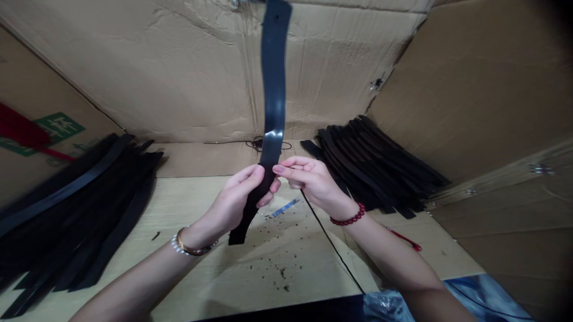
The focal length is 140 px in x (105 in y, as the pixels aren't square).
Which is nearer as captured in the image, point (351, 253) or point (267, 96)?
point (267, 96)

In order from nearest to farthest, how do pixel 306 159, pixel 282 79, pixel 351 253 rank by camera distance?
pixel 282 79, pixel 306 159, pixel 351 253

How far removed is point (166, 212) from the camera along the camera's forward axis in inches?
13.32

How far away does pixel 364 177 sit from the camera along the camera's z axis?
0.371 m

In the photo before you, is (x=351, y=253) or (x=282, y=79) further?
(x=351, y=253)

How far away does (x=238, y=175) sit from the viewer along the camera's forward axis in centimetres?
19.4

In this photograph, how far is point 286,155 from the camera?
0.541 metres

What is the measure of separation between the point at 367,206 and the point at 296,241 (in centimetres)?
20.8

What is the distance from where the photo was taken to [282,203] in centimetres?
38.0

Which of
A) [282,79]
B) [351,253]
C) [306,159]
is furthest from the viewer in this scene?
[351,253]

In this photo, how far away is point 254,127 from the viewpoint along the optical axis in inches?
21.29

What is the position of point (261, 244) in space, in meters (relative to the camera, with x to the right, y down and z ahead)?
(-0.050, 0.232, 0.298)

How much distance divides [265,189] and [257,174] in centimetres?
4.3

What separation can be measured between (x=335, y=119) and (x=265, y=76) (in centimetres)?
48.5

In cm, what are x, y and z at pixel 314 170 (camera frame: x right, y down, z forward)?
(4.3, 1.7, 20.9)

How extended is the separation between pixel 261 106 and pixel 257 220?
45.8 centimetres

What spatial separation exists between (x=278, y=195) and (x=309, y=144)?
315mm

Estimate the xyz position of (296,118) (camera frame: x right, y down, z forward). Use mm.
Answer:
(41, -216, 525)

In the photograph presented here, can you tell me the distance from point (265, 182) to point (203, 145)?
18.87 inches

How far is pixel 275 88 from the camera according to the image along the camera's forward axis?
156 millimetres

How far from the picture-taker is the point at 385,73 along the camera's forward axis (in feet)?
1.378

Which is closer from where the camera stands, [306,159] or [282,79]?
[282,79]

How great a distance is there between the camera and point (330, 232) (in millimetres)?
321
